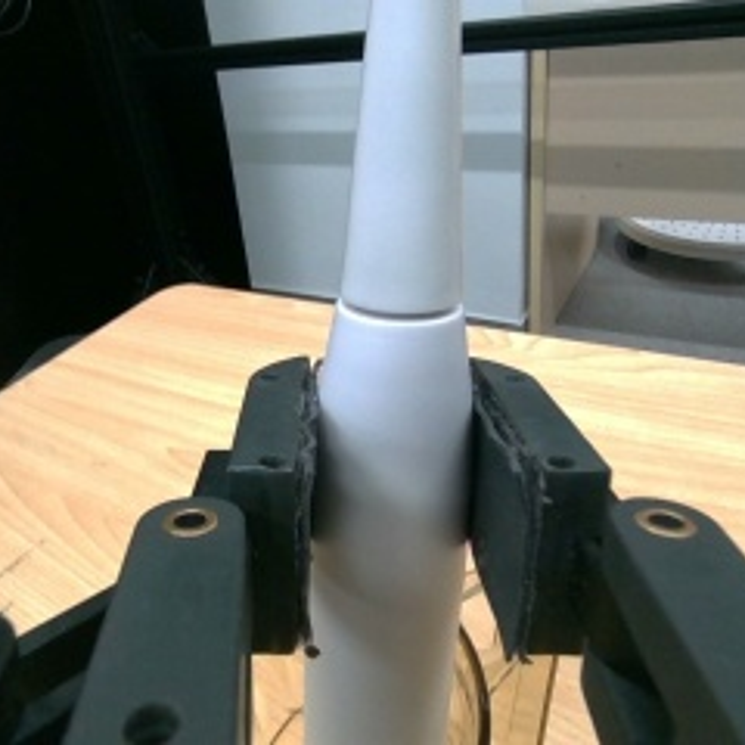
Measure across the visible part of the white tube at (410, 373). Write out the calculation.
Physical size ≈ 2.0 cm
Edge pixels: (321, 369), (467, 376)
Size in pixels = √((467 − 321)² + (376 − 369)²) = 146 px
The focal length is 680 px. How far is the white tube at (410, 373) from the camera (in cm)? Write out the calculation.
Distance from the camera = focal length × physical size ÷ size in pixels = 680 × 2.0 ÷ 146 = 9.3 cm
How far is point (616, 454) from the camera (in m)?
0.322
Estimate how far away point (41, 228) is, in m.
1.372
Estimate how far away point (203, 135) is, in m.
1.375
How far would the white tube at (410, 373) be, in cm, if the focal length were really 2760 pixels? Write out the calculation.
Distance from the camera = focal length × physical size ÷ size in pixels = 2760 × 2.0 ÷ 146 = 37.8 cm
